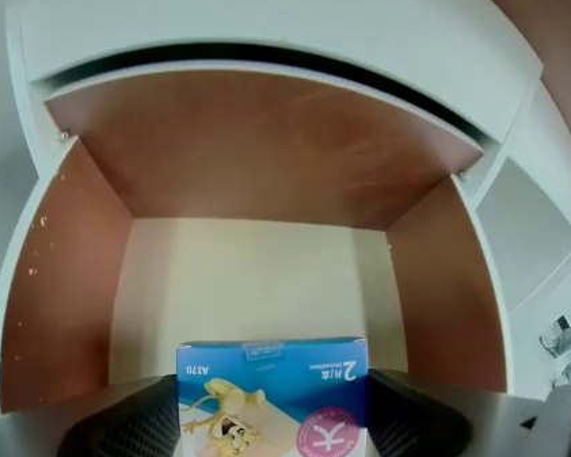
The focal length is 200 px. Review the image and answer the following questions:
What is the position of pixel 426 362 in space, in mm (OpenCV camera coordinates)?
(124, 108, 132)

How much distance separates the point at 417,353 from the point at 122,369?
0.251 m

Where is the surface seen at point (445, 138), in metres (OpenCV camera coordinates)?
(0.102, -0.062, 0.115)

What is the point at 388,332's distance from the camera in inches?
6.28

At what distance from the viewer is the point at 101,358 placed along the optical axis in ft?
0.329

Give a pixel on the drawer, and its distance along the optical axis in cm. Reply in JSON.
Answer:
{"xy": [250, 285], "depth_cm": 15.9}

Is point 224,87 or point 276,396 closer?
point 276,396

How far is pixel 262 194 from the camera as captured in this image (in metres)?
0.164

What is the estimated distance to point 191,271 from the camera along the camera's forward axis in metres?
0.155

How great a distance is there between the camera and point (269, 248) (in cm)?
17.7

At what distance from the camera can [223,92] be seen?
94 mm

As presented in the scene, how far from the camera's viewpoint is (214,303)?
0.480 feet

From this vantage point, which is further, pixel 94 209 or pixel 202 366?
pixel 94 209

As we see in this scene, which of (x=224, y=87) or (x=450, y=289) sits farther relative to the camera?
(x=450, y=289)

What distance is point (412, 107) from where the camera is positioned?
0.339 feet

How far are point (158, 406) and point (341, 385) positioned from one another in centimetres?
6.9

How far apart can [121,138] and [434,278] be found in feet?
0.805

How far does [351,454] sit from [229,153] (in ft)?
0.566
